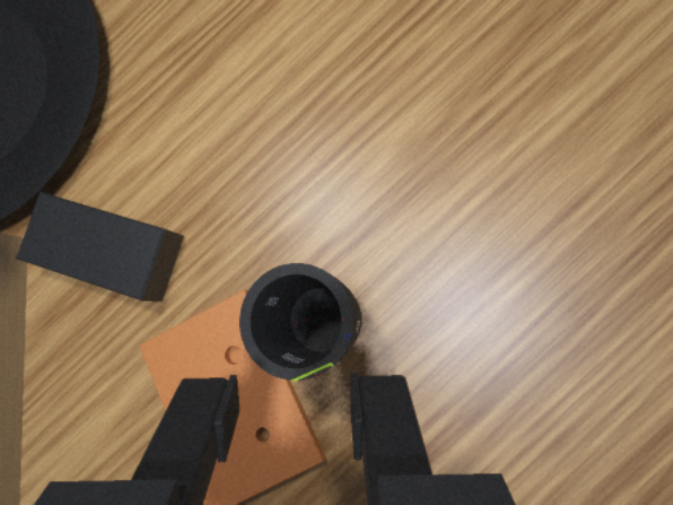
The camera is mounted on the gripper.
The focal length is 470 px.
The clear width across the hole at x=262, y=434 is 8 mm.
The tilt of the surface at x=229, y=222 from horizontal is 0 deg.
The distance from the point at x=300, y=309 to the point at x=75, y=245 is 131 mm.
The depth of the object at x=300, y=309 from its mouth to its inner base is 63 mm.
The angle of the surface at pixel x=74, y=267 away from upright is 89 deg.
